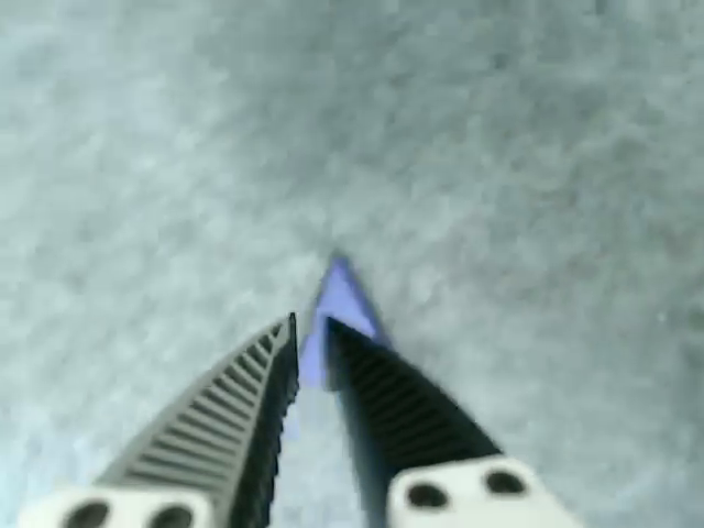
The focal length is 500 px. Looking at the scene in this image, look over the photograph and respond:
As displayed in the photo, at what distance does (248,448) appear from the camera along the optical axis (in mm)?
87

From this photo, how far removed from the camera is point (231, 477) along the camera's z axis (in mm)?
80

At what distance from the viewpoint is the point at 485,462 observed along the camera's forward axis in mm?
77

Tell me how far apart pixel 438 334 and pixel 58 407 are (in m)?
0.157

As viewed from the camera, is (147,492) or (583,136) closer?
(147,492)

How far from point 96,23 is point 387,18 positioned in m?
0.092

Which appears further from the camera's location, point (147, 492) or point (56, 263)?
point (56, 263)

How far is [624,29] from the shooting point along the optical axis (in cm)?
14.0

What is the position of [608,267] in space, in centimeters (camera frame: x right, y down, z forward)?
(8.4, 0.0, 16.3)

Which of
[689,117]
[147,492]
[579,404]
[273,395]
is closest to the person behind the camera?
[147,492]

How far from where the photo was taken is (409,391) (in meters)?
0.101

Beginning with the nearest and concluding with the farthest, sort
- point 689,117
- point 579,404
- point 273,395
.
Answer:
point 273,395
point 689,117
point 579,404

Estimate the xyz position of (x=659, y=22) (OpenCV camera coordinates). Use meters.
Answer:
(0.086, -0.069, 0.139)

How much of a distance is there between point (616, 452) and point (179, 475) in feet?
0.543

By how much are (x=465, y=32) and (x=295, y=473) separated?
0.160 meters

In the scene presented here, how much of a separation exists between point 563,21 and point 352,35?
0.060 meters

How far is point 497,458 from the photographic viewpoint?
0.270 ft

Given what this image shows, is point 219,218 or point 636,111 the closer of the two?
point 636,111

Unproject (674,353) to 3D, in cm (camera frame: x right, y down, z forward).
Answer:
(11.0, 2.9, 17.0)

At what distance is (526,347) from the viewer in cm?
17.5

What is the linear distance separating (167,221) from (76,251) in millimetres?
38

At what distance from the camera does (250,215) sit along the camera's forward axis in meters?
0.173

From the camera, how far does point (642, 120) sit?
148 mm
